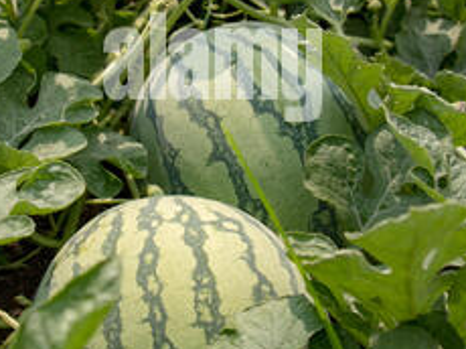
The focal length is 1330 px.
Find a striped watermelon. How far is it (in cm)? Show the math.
Location: (173, 281)
Opposite edges: (39, 297), (280, 244)
Span in pixels = sqrt((280 - 39)**2 + (297 - 244)**2) = 247 px
True span ~ 22.1 cm
Distance from the camera = focal length * true span / span in pixels = 1330 * 22.1 / 247 = 119.0 cm
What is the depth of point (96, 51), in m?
1.563
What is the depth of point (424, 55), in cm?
156.9
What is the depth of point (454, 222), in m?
0.964
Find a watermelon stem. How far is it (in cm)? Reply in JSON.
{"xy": [290, 254], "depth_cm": 106.7}
